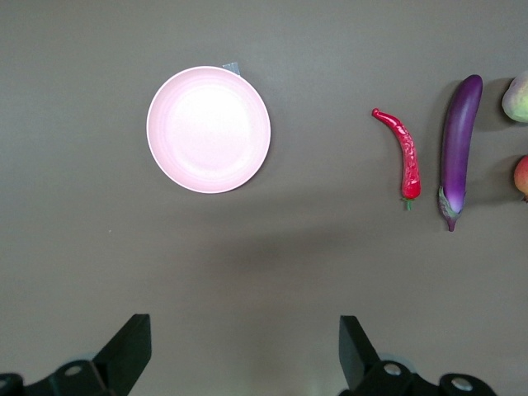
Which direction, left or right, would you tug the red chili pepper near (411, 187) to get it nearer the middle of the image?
left

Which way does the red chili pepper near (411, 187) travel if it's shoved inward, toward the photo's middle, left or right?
left

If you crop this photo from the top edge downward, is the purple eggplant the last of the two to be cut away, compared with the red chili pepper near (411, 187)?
no

